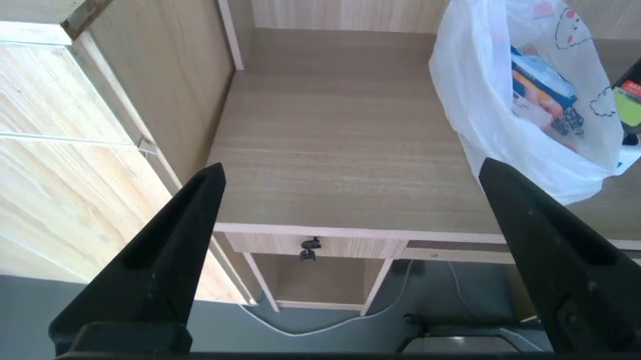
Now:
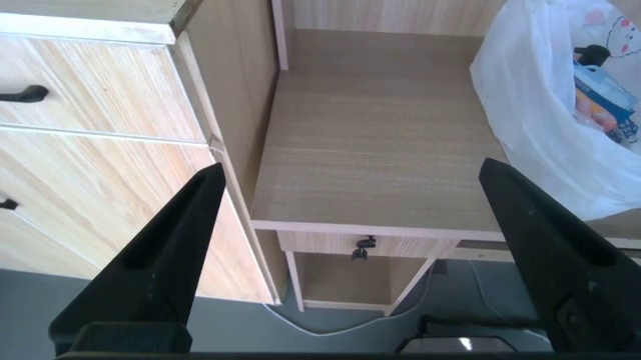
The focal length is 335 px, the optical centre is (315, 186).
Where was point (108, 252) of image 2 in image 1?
[70, 253]
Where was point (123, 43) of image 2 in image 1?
[20, 43]
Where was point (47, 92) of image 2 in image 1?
out of view
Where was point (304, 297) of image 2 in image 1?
[277, 297]
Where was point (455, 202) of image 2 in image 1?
[400, 201]
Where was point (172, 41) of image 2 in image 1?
[69, 42]
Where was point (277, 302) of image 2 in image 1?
[252, 302]
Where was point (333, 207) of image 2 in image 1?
[275, 207]
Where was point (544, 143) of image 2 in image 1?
[486, 140]
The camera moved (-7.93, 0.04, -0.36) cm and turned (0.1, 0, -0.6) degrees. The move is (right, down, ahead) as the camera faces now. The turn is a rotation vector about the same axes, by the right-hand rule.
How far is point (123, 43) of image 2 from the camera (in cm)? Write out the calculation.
Same point in image 1: (20, 43)
Lens distortion: small
With the camera's turn undone = (20, 43) rotated by (-0.1, 0, 0.6) degrees = (22, 41)
Shift in x = 22 − 123 = -101 px
Pixels from centre = 22 − 315 = -293 px
Depth = (focal length × move right − pixels from centre × move ahead) / shift = (335 × (-7.93) − (-293) × (-0.36)) / (-101) = (-2656.55 − 105.48) / (-101) = -2762.03 / (-101) = 27.3 cm
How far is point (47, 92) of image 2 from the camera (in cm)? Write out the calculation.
Same point in image 1: out of view, so can't triangulate
Depth by eye ≈ 33.9 cm
